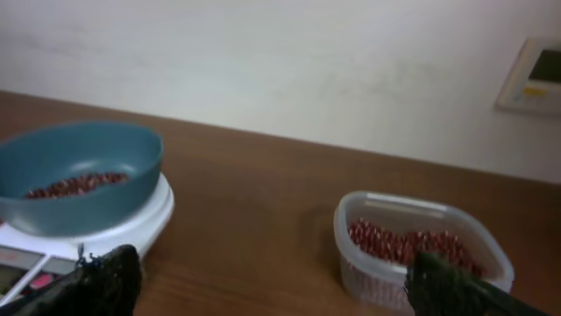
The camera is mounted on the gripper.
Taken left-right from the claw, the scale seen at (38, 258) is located 23.1 cm to the left.
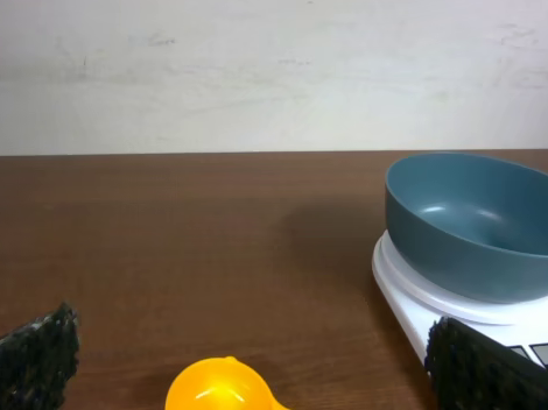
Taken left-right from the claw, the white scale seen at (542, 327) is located 22.2 cm to the right.
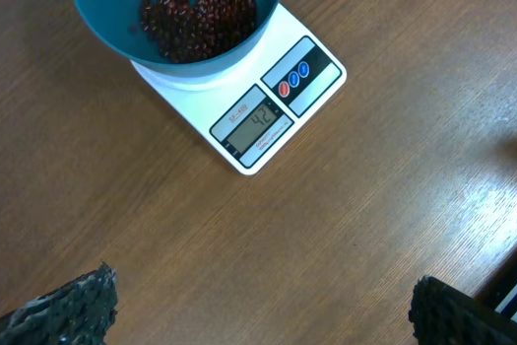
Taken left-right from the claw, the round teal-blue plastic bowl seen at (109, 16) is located 13.9 cm to the left.
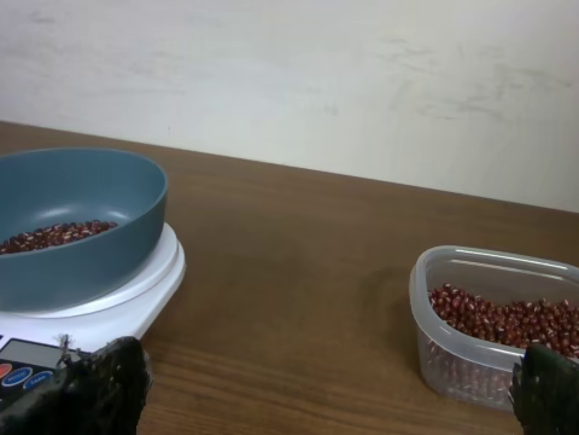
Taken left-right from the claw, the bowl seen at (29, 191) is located 27.0 cm to the left.
